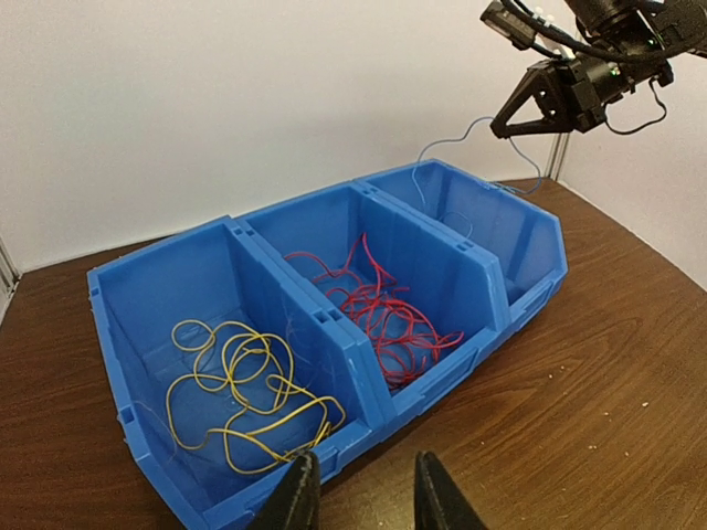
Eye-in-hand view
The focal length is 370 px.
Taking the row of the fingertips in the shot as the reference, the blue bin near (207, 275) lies above it.
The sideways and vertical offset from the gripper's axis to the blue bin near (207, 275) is 16.2 cm to the left and 5.9 cm down.
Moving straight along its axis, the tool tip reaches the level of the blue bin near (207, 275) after 25.9 cm.
